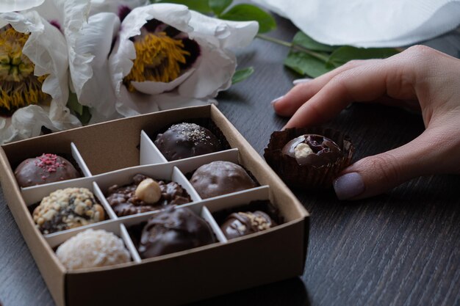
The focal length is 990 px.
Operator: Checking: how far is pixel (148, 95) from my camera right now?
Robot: 53.3 cm
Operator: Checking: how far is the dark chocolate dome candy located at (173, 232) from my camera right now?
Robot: 40.0 cm
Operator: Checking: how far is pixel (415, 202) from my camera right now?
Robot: 47.9 cm
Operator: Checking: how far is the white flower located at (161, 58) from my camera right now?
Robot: 52.9 cm
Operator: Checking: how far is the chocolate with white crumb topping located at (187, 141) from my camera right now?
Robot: 46.3 cm
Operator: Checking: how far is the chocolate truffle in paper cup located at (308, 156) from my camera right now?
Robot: 47.1 cm
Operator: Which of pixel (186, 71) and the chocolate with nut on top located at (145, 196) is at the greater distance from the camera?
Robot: Pixel (186, 71)
